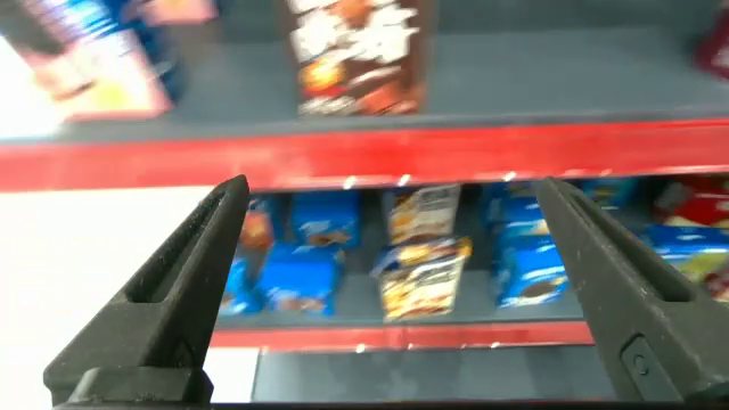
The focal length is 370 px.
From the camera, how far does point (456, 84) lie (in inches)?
10.96

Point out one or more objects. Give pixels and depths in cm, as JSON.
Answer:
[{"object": "blue packs", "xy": [303, 273], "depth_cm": 54.5}]

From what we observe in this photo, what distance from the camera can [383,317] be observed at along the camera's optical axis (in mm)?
579

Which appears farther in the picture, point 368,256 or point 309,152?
point 368,256

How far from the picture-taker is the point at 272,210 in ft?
2.06

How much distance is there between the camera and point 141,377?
6.4 centimetres

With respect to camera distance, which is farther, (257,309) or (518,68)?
(257,309)

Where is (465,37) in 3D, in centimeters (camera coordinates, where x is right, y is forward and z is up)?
(8.7, 32.2, 14.9)

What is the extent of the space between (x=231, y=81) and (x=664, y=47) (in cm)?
35.9

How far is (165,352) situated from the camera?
73 mm

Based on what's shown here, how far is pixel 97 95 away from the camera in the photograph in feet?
0.87

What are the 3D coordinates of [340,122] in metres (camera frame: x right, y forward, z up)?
(-0.015, 0.235, 0.055)

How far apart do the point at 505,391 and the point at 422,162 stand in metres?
0.80

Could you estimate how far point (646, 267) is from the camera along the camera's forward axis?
0.284ft

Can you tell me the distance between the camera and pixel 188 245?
0.10m

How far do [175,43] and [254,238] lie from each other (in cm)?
35.7

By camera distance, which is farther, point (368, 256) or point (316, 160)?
point (368, 256)

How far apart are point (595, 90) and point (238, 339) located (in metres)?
0.57
